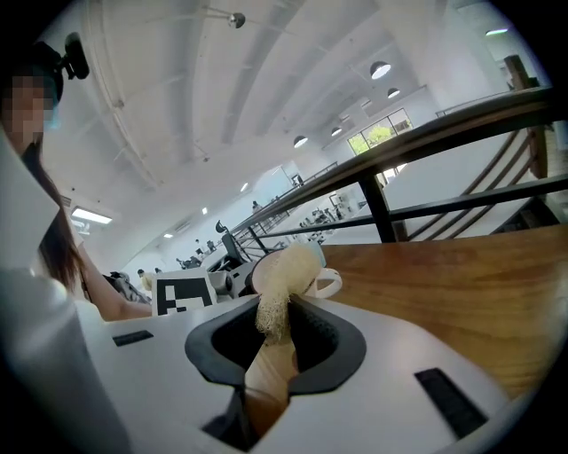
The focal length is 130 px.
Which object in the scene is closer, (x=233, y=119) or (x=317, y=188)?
(x=317, y=188)

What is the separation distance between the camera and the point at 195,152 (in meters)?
3.00

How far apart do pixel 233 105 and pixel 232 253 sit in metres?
3.38

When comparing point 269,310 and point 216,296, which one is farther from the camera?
point 216,296

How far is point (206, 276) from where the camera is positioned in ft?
0.45

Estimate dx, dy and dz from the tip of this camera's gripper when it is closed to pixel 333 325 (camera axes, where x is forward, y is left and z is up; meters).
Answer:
(-0.050, -0.033, 0.004)

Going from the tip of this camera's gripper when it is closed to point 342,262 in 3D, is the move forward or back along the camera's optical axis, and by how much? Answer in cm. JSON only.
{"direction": "forward", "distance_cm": 34.5}

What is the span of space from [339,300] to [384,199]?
354 mm

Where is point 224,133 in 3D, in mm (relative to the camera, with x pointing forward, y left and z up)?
(3083, 1530, 2585)

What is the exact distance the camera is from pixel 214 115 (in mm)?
2441

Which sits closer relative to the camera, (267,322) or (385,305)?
(267,322)

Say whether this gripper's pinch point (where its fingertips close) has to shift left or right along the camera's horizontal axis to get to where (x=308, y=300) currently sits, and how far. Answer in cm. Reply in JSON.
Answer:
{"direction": "right", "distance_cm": 2.6}

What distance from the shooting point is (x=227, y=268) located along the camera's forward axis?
5.294 feet

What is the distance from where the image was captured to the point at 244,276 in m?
0.19

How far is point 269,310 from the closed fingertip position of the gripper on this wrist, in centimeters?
2.3

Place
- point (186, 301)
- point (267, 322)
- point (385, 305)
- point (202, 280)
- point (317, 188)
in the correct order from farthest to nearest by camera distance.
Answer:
point (317, 188)
point (385, 305)
point (202, 280)
point (186, 301)
point (267, 322)

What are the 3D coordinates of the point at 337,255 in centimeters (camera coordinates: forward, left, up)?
(49.9, -22.3, -11.1)

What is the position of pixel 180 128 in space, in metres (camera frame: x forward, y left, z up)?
(2.149, 2.222, 2.211)

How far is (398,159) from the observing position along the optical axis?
0.922ft

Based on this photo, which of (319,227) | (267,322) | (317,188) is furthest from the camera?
(319,227)

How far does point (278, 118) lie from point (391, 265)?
15.227 ft

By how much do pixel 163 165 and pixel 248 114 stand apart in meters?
2.59

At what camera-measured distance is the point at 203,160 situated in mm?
3314

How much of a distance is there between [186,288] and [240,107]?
4.03 meters

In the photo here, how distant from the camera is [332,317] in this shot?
2.47 inches

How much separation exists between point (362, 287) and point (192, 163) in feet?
14.57

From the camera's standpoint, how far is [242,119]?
2966mm
